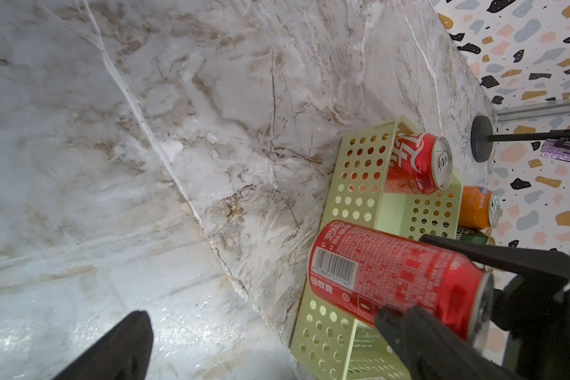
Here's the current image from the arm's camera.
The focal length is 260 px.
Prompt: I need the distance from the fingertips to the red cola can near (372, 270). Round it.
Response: 10 centimeters

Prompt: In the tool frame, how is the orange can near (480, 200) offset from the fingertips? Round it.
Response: right: 31 centimeters, down: 12 centimeters, forward: 27 centimeters

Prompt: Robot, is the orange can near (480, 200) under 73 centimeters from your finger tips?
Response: yes

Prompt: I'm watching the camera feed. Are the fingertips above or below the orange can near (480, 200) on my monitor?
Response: below

